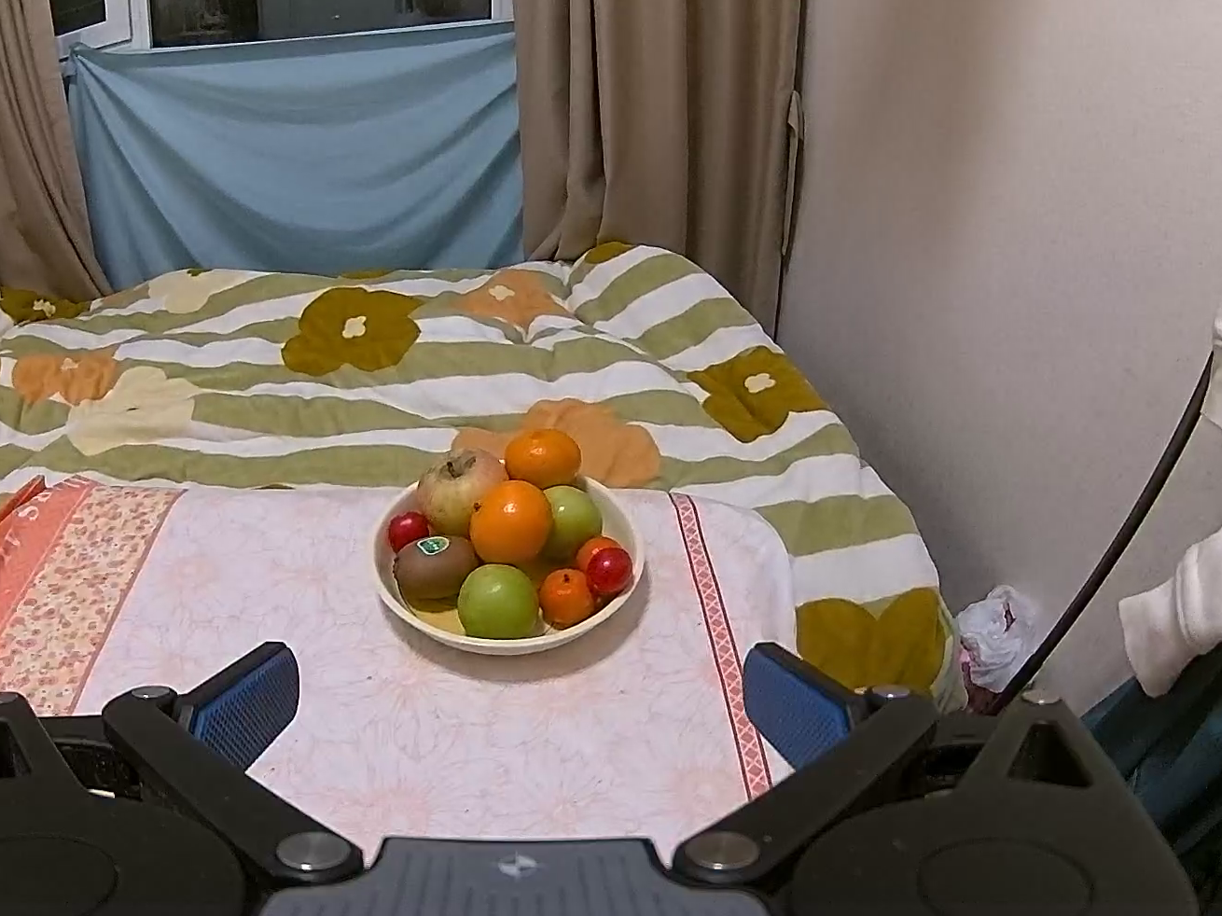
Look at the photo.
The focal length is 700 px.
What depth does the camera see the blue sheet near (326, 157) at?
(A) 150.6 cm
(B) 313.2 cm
(A) 150.6 cm
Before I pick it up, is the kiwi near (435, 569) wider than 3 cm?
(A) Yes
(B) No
(A) Yes
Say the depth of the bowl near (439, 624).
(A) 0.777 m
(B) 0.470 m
(B) 0.470 m
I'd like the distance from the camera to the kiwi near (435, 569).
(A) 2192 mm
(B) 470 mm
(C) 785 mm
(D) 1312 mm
(B) 470 mm
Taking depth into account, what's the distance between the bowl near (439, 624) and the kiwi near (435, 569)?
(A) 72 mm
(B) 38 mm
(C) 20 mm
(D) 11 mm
(B) 38 mm
